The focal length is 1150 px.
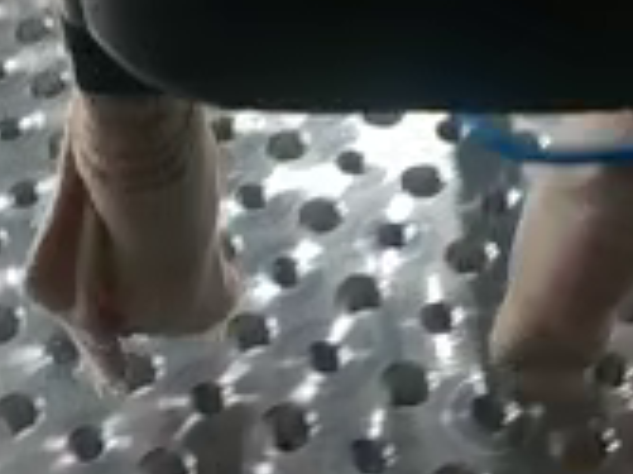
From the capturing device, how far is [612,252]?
0.14 meters

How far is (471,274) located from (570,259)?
0.05 meters

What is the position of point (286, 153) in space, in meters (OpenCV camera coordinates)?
(-0.006, -0.016, 0.220)

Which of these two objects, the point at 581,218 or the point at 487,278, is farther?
the point at 487,278

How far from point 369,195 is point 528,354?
52 mm

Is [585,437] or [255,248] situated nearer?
[585,437]

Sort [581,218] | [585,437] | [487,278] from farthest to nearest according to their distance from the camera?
[487,278]
[585,437]
[581,218]

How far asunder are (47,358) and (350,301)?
0.05 meters

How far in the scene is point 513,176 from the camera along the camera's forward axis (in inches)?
8.19

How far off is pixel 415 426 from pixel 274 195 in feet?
0.18

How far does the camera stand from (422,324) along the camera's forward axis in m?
0.19

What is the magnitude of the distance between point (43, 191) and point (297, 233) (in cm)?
5.2

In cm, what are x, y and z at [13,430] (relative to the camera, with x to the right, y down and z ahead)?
(-4.9, 3.1, 18.5)

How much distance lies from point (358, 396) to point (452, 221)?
0.129 feet

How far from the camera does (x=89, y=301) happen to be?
147 millimetres

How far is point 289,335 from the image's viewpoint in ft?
0.63

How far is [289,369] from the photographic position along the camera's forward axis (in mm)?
186

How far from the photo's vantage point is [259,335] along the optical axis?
191 mm

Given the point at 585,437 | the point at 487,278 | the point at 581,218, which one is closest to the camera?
the point at 581,218

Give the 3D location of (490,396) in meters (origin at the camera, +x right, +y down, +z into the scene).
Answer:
(0.027, 0.025, 0.178)

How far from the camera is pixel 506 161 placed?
0.21m

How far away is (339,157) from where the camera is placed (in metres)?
0.22
